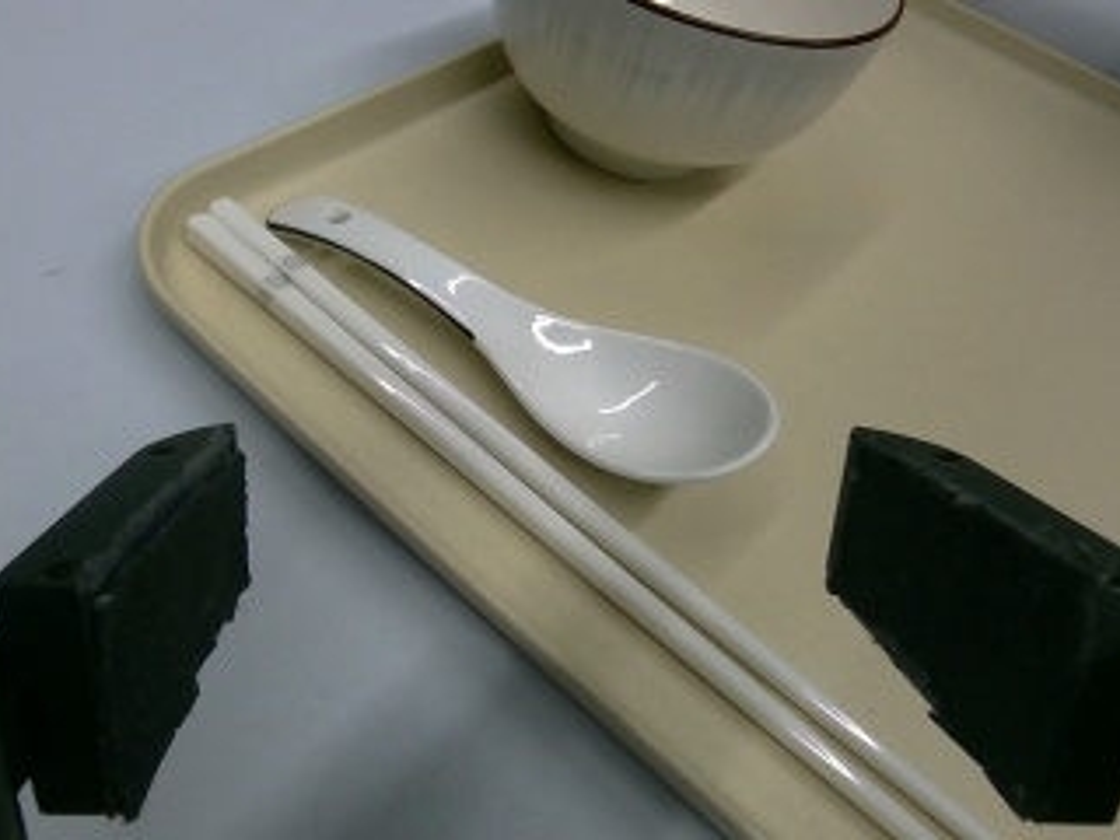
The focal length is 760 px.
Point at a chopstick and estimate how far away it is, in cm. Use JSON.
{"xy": [232, 239], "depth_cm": 19.4}
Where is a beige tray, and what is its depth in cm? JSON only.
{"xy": [950, 267], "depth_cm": 24.7}
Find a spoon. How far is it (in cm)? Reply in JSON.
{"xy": [649, 407], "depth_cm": 17.8}
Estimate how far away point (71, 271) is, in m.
0.189
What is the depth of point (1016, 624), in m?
0.072
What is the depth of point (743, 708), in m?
0.149
